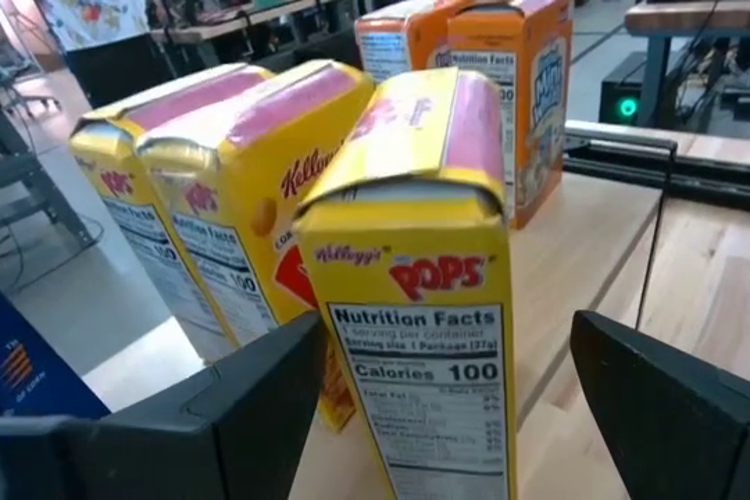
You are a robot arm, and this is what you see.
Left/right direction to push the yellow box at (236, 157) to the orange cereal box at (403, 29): right.
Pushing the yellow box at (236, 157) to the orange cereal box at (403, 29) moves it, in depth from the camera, farther
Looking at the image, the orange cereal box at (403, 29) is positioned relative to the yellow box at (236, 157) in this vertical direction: up.
